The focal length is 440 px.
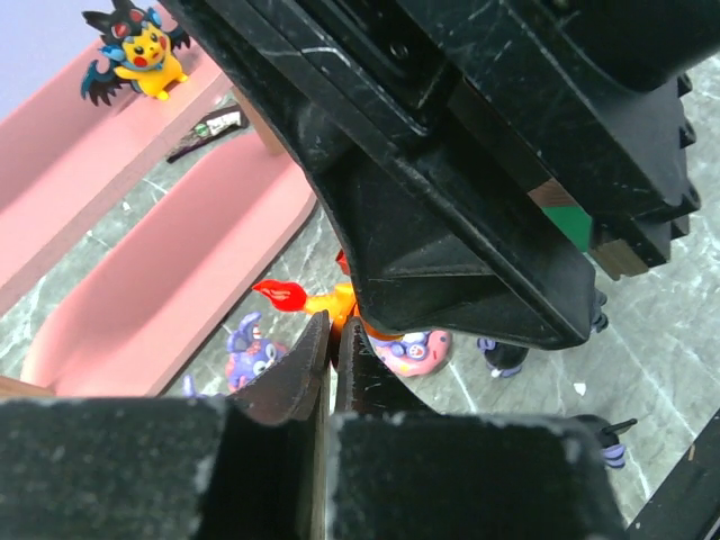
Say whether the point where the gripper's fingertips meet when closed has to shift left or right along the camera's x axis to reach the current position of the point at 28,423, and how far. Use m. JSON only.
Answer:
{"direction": "left", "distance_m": 0.019}

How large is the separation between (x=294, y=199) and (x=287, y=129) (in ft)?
1.296

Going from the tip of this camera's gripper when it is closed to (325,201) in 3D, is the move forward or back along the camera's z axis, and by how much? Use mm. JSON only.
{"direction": "back", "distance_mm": 53}

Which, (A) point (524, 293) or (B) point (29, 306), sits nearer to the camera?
(A) point (524, 293)

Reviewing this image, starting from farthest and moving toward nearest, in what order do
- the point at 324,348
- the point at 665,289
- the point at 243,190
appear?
1. the point at 243,190
2. the point at 665,289
3. the point at 324,348

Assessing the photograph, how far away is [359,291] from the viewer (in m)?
0.131

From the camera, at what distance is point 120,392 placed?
40.8 centimetres

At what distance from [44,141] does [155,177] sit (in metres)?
0.255

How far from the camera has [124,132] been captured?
31.2 cm

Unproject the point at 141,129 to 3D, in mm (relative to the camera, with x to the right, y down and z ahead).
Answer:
(-153, -101, 308)

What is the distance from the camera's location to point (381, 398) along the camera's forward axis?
80 millimetres

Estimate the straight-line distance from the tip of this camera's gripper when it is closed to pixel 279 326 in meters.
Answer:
0.289

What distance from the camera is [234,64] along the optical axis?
7.3 cm

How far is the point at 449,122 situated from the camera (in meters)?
0.076

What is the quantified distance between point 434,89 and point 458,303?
0.206ft

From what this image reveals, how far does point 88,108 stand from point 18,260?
13.9 cm

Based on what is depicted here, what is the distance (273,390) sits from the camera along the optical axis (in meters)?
0.084

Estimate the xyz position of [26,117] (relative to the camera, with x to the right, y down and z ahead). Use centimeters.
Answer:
(-27.6, -12.9, 36.2)

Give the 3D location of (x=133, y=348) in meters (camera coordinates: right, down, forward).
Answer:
(-0.220, 0.074, 0.428)

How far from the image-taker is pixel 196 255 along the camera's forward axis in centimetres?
46.6

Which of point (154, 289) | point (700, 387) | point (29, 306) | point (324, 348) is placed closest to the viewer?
point (324, 348)

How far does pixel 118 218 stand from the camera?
56.5cm

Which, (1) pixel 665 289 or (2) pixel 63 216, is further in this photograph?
(1) pixel 665 289

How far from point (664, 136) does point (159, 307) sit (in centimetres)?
45.4

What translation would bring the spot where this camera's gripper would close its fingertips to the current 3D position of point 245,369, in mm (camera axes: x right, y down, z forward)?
(-86, 61, 209)

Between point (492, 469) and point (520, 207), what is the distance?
6.4cm

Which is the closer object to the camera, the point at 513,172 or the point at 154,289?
the point at 513,172
